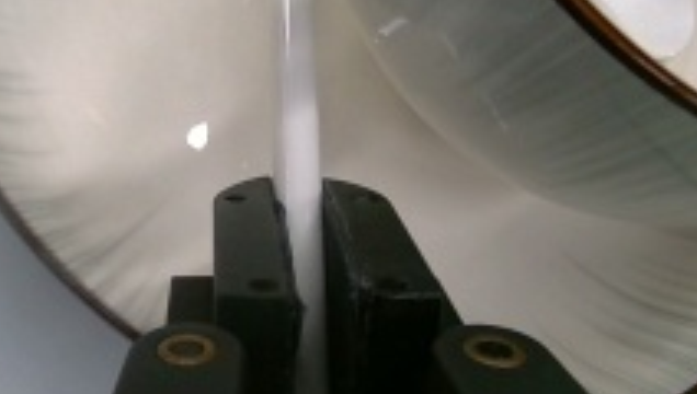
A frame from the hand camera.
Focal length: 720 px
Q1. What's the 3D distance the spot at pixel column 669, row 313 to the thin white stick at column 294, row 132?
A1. 8.1 cm

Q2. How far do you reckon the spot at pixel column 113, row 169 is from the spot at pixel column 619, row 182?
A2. 8.0 cm

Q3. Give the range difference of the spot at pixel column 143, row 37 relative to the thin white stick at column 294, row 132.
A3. 2.9 cm

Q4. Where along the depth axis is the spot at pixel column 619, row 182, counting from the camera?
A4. 10.3 cm

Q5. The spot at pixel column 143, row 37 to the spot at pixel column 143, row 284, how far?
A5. 5.1 cm

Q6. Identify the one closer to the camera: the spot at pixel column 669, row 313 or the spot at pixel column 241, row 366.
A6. the spot at pixel column 241, row 366

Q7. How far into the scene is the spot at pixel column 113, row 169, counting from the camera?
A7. 12.2 cm

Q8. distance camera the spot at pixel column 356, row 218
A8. 9.4 cm

